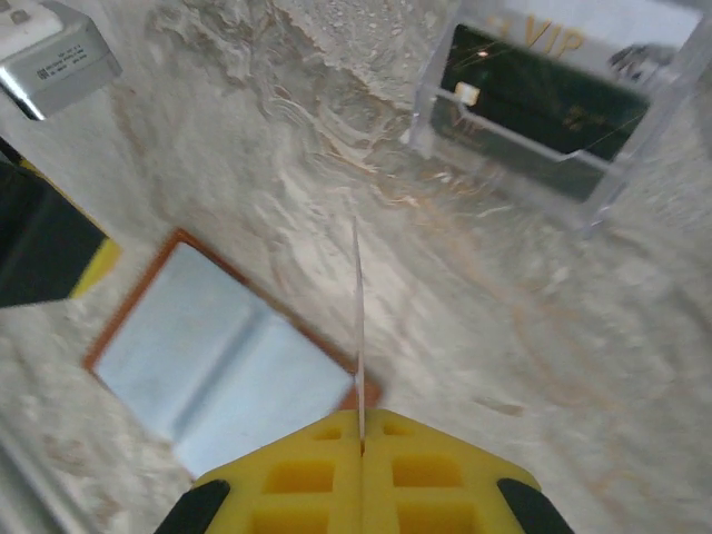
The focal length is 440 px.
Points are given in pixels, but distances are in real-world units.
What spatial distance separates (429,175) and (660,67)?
0.110 metres

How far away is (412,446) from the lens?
0.073 meters

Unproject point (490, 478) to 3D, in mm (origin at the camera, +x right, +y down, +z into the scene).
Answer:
(19, 31, 63)

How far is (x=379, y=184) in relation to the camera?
24.6 centimetres

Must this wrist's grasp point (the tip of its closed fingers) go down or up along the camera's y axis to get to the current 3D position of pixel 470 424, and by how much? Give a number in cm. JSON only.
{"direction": "down", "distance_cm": 4.2}

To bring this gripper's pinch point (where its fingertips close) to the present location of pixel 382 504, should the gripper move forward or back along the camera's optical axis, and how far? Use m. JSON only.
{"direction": "back", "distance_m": 0.036}

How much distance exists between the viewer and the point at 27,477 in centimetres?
26.8

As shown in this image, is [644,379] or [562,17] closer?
[562,17]

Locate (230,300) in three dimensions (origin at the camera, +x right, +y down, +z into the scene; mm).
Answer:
(-71, 19, 242)

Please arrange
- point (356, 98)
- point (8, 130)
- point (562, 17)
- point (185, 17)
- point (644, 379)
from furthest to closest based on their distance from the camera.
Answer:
point (8, 130) > point (185, 17) > point (356, 98) > point (644, 379) > point (562, 17)

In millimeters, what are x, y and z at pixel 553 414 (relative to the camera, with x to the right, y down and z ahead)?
(93, 70, 204)

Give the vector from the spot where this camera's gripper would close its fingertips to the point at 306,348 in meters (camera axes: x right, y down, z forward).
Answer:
(-0.028, 0.008, 0.139)

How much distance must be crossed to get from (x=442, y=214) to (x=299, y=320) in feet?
0.321

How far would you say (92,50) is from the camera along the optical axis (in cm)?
17.0

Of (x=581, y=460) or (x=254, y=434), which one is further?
(x=254, y=434)

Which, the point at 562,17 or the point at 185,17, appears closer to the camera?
the point at 562,17

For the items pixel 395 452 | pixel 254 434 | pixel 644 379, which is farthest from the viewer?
pixel 254 434

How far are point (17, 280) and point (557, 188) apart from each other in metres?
0.251

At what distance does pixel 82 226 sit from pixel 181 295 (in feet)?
0.230

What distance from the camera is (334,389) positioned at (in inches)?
9.03

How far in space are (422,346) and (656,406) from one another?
10.9 centimetres

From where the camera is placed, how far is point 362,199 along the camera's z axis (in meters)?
0.247

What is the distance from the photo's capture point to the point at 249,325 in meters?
0.237

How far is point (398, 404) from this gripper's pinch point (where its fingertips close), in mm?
135

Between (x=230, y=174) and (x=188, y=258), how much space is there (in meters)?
0.059

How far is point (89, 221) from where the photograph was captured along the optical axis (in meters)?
0.202

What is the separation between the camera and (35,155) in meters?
0.314
